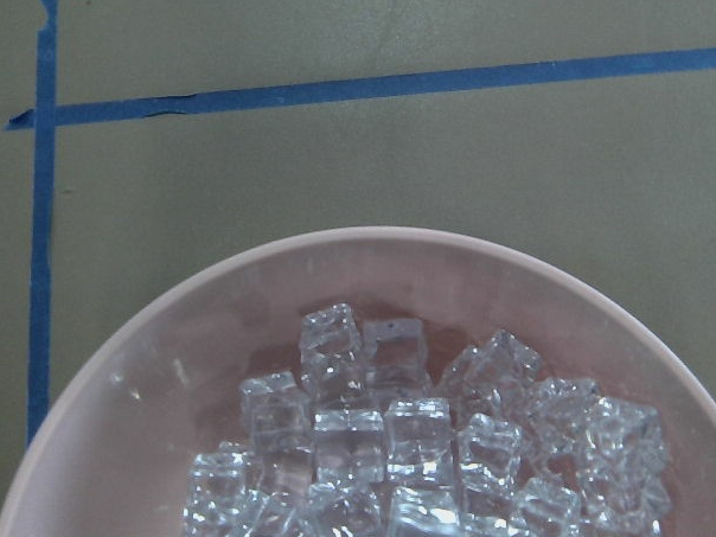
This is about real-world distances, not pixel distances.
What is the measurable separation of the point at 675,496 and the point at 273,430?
133 millimetres

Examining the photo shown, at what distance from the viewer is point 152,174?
25.8 centimetres

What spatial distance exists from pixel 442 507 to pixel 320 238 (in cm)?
10.1

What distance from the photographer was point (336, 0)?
0.266 metres

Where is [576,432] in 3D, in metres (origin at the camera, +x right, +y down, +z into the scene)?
(0.071, 0.053, 0.178)

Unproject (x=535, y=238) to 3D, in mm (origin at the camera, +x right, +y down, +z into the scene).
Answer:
(80, -13, 247)

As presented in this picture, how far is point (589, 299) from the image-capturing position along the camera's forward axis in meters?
0.145

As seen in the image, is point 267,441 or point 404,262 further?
point 267,441

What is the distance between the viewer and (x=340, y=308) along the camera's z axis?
0.644 feet

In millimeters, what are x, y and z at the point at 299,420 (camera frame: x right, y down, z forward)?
(-22, 57, 206)

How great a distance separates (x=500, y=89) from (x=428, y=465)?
171mm

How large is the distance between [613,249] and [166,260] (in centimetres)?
20.2

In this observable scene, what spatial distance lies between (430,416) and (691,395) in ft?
0.283

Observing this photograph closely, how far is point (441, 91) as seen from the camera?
257 mm

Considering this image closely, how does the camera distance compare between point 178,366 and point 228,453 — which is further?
point 228,453

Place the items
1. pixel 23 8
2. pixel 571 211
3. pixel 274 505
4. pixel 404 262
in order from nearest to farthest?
pixel 404 262 < pixel 274 505 < pixel 571 211 < pixel 23 8

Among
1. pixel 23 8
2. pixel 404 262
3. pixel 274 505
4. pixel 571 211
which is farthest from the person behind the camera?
pixel 23 8

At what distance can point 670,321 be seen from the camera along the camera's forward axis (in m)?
0.239

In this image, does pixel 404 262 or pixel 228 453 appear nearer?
pixel 404 262

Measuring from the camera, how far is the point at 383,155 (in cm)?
25.4

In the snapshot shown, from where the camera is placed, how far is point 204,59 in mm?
264

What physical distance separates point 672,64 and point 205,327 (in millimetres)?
241

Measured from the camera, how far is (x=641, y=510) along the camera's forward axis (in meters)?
0.168
